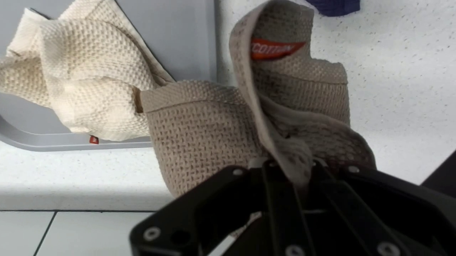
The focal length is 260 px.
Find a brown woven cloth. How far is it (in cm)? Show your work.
Pixel: (219, 124)
Opposite edges: (151, 135), (346, 76)
Apparent span = sqrt((346 - 151)^2 + (135 - 76)^2) = 204 px
True span: about 12.9 cm
Depth = focal length * true span / apparent span = 260 * 12.9 / 204 = 16.4 cm
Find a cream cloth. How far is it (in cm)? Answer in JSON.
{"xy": [79, 65], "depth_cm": 26.9}
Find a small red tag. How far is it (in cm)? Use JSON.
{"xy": [268, 50], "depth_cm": 15.5}
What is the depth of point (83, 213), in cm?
50.0
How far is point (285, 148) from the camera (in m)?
0.136
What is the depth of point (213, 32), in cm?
26.8
